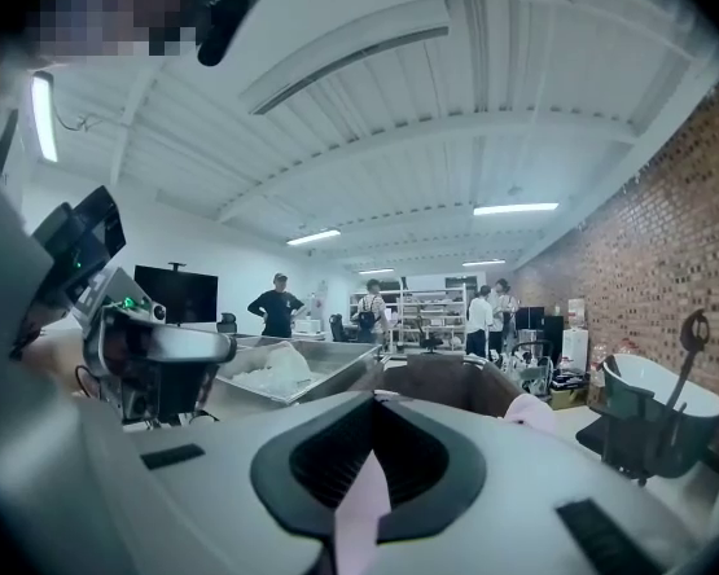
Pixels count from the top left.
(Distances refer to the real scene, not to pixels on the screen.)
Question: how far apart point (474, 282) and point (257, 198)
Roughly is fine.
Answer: 4.9 m

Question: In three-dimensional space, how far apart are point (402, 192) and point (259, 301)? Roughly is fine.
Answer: 2.6 m

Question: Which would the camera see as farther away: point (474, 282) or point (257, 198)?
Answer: point (474, 282)

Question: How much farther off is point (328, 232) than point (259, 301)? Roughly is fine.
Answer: 0.7 m

